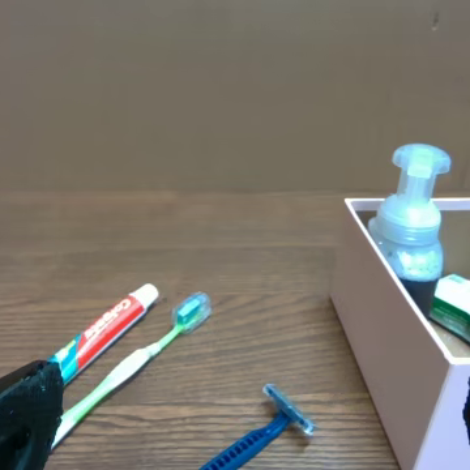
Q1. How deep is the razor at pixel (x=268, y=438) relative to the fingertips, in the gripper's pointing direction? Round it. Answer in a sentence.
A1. Counting only the direction the gripper points, the razor at pixel (x=268, y=438) is ahead of the jaw tips by 11 centimeters.

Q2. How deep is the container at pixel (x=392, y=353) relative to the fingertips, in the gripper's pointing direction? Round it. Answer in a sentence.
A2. Counting only the direction the gripper points, the container at pixel (x=392, y=353) is ahead of the jaw tips by 13 centimeters.

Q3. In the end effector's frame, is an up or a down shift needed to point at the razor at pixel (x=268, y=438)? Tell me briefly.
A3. Move down.

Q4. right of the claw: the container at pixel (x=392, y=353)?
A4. Yes.

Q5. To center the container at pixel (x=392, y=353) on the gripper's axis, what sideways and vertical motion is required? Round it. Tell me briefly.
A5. The gripper should go 8 centimeters right and 11 centimeters down.

